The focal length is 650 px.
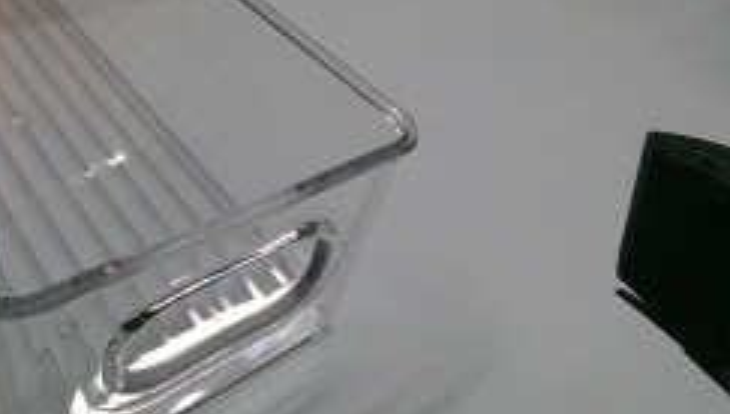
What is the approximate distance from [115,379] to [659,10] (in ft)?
1.322

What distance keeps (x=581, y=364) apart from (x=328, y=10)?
0.675 feet

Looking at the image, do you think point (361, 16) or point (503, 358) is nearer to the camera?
point (503, 358)

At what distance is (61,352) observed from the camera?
110mm

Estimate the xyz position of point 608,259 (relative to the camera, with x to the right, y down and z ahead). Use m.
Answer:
(0.084, 0.018, 0.247)

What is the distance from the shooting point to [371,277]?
0.697ft

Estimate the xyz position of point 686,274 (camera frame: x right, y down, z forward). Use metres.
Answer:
(0.040, 0.008, 0.090)

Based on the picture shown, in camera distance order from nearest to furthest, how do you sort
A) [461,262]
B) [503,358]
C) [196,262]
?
[196,262]
[503,358]
[461,262]

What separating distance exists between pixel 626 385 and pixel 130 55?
0.216 metres

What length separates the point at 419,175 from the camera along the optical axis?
0.254m

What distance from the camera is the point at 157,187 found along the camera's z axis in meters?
0.214

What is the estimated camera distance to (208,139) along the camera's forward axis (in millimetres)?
230

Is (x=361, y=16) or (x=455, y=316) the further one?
(x=361, y=16)

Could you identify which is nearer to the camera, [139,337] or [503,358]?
[139,337]

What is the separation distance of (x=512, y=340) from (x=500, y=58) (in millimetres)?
169

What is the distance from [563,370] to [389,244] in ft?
0.209

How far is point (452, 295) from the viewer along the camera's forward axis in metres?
0.216

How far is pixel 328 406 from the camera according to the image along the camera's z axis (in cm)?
17.8

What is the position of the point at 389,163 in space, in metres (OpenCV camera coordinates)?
(0.005, -0.009, 0.142)

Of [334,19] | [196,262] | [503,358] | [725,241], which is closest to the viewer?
[725,241]

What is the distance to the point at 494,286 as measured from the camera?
22.4 cm

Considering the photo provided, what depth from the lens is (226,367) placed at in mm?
173

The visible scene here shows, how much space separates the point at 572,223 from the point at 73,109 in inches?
7.51
